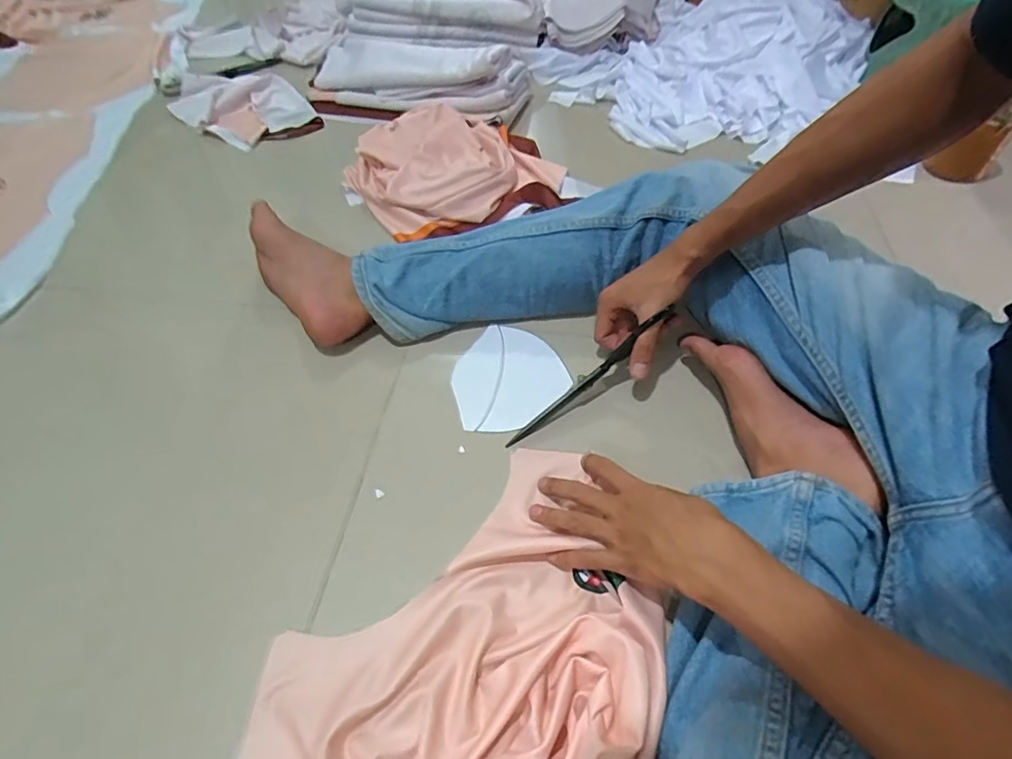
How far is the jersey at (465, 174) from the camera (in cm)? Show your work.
Opposite edges: (344, 172), (585, 185)
True size ≈ 36.2 cm
Apparent size = √((585 - 344)² + (185 - 172)²) = 241 px
Focal length ≈ 530 px
Depth = focal length × true size / apparent size = 530 × 36.2 / 241 = 79.6 cm
